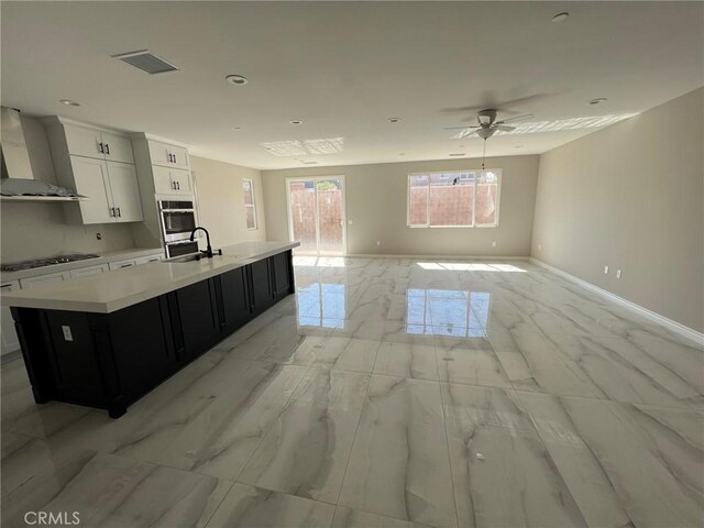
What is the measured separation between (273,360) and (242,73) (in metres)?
2.61

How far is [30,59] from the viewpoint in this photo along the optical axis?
2.15m

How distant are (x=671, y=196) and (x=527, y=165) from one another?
402 centimetres

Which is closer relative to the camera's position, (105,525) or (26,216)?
(105,525)

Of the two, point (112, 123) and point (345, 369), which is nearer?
point (345, 369)

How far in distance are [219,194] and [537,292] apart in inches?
268

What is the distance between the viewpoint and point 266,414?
210cm

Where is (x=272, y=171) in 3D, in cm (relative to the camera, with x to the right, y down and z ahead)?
(-236, -275, 852)

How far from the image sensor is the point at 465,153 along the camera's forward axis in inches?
259

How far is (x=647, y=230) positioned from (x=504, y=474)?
3.98 m

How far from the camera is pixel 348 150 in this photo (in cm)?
586

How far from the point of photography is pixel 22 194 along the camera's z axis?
123 inches

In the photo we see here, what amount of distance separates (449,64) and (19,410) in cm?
433

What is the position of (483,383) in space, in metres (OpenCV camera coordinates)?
(1.10, 1.00, 2.40)

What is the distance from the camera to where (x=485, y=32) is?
1957 millimetres

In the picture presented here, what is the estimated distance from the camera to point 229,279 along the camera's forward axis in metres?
3.41

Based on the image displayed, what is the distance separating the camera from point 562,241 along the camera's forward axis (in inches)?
229

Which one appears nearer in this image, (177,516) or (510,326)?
(177,516)

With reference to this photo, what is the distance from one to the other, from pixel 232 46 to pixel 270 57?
0.28 m

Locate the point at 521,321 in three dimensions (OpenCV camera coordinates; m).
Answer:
(2.14, 0.73, 3.63)

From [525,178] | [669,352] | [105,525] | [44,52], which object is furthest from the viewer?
[525,178]

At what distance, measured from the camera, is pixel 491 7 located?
1.70 m

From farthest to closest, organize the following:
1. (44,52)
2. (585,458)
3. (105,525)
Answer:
(44,52) > (585,458) > (105,525)
